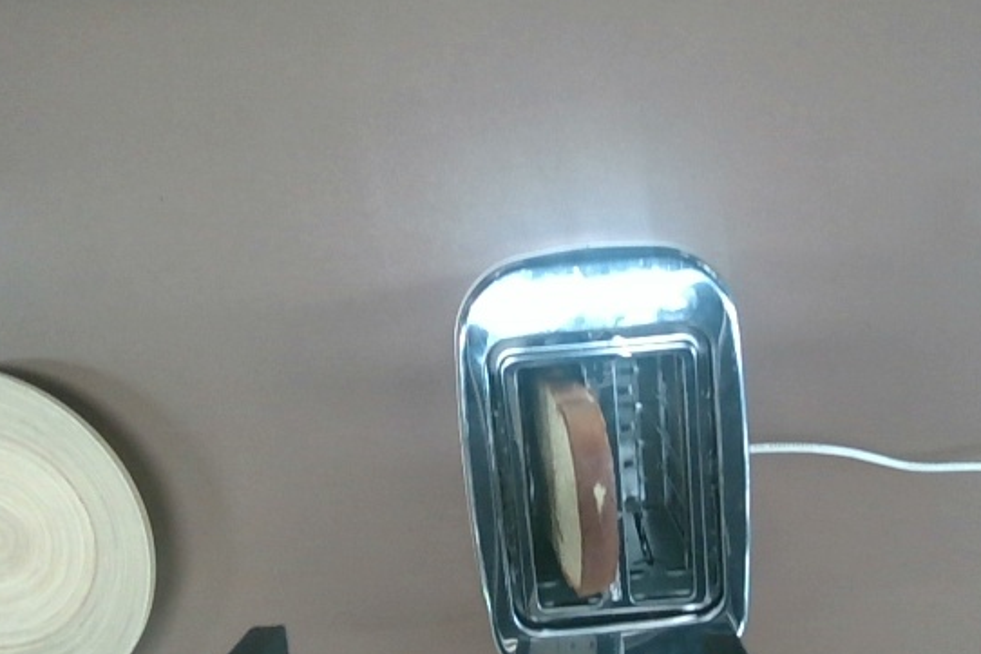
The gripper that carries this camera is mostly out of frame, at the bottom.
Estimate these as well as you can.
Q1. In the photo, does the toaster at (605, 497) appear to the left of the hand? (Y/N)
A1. N

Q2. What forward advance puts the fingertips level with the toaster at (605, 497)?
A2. ~6.5 inches

